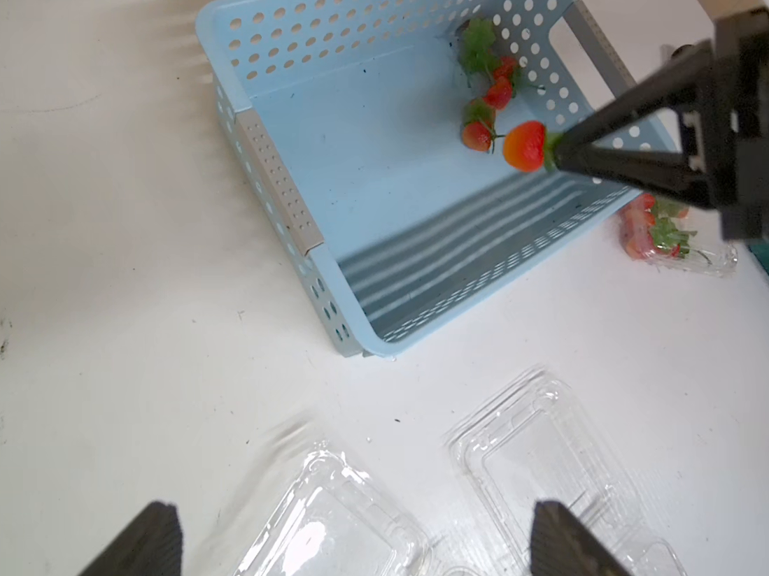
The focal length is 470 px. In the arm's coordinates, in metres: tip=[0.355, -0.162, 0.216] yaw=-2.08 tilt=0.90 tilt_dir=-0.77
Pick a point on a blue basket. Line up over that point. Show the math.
Blue basket: at (408, 221)
Spot straight below the gripper: (248, 486)
Gap right in the picture: about 0.104 m
Gap up in the picture: about 0.171 m
Picture right, in the arm's axes = (cos(yaw), sin(yaw)) = (cos(-2.08), sin(-2.08)) = (-0.487, -0.873)
Picture up, in the arm's axes = (-sin(yaw), cos(yaw)) = (0.873, -0.487)
Move = gap right * picture right + gap up * picture up = 0.104 * (-0.487, -0.873) + 0.171 * (0.873, -0.487) = (0.099, -0.174) m
New position = tip + move = (0.355, -0.162) + (0.099, -0.174) = (0.454, -0.336) m
Length of the move = sqrt(0.099^2 + (-0.174)^2) = 0.200 m
Lined up already (within 0.02 m)? 0.200 >= 0.02, so no
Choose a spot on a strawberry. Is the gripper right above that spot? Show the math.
Strawberry: at (501, 94)
Spot straight below the gripper: (248, 486)
Gap right in the picture: about 0.192 m
Gap up in the picture: about 0.295 m
Picture right, in the arm's axes = (cos(yaw), sin(yaw)) = (cos(-2.08), sin(-2.08)) = (-0.487, -0.873)
Picture up, in the arm's axes = (-sin(yaw), cos(yaw)) = (0.873, -0.487)
Move = gap right * picture right + gap up * picture up = 0.192 * (-0.487, -0.873) + 0.295 * (0.873, -0.487) = (0.164, -0.311) m
New position = tip + move = (0.355, -0.162) + (0.164, -0.311) = (0.519, -0.473) m
Length of the move = sqrt(0.164^2 + (-0.311)^2) = 0.352 m
Lined up (within 0.02 m)? 0.352 >= 0.02, so no
